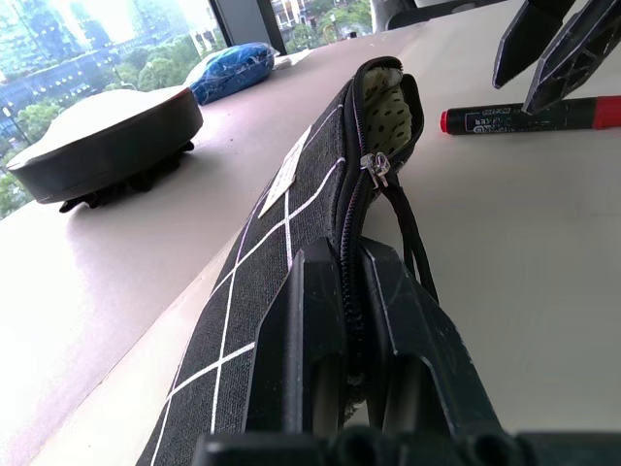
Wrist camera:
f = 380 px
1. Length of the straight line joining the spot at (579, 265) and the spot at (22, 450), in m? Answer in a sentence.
The vector from the spot at (579, 265) to the spot at (22, 450) has a length of 0.260m.
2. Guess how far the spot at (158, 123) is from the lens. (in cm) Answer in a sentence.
From the viewpoint of this photo, the spot at (158, 123) is 36.3cm away.
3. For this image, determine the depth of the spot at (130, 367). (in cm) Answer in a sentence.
The spot at (130, 367) is at a depth of 19.6cm.
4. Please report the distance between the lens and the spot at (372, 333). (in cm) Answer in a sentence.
The distance from the camera to the spot at (372, 333) is 6.8cm.
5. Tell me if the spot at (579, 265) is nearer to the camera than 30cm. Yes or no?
Yes
